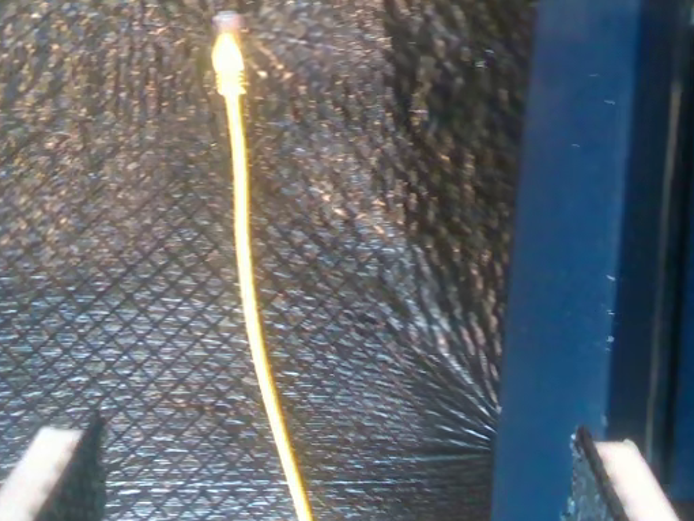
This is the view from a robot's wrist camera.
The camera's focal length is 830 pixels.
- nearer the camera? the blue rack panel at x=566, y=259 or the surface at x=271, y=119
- the surface at x=271, y=119
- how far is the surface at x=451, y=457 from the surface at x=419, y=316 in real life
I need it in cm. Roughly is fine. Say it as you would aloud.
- seven centimetres
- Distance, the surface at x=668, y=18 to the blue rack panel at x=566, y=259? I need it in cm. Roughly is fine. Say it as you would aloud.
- fourteen centimetres
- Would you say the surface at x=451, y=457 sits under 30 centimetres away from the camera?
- no
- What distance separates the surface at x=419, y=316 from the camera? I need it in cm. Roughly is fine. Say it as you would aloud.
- forty centimetres
